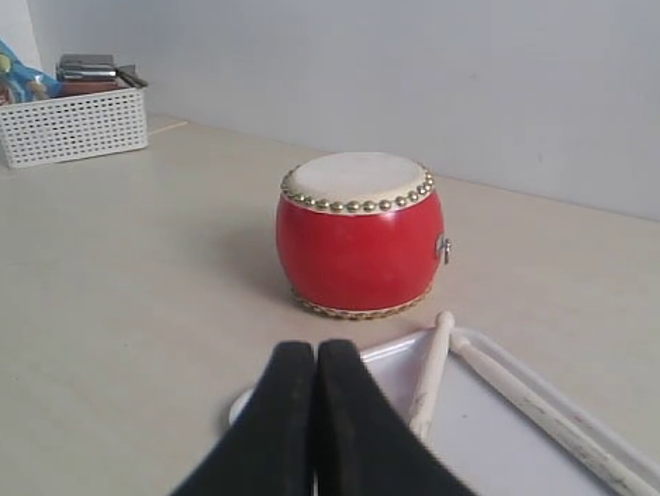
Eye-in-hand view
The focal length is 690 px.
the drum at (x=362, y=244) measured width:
134 millimetres
